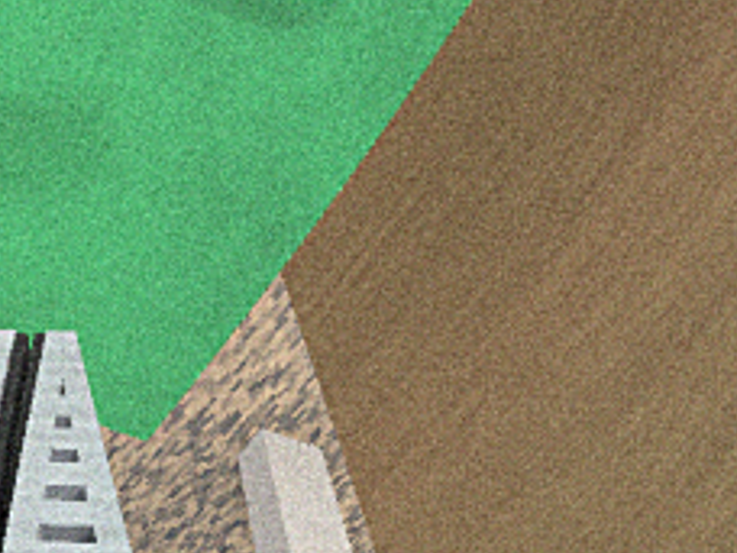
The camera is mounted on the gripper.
> How far is the spot at pixel (476, 147) from me, looking through this camera? In centimetres, please.
53.1 centimetres
> I'm wondering how far the spot at pixel (399, 344) is from the spot at pixel (431, 147). In centimetres, please.
15.9 centimetres
> Tell me the distance between the spot at pixel (476, 147) and the spot at pixel (522, 8). In centimetres, please.
11.7 centimetres
> How far off is the spot at pixel (50, 244) from whoever took this picture? In centimetres, please.
29.3 centimetres
> Tell me the distance from the viewpoint to the spot at pixel (399, 344). In centimetres, please.
52.0 centimetres
> The spot at pixel (185, 282) and the spot at pixel (402, 289): which is further from the camera?
The spot at pixel (402, 289)
> How much is the distance from the spot at pixel (402, 289) to the spot at pixel (50, 244)? In centimetres, please.
29.5 centimetres
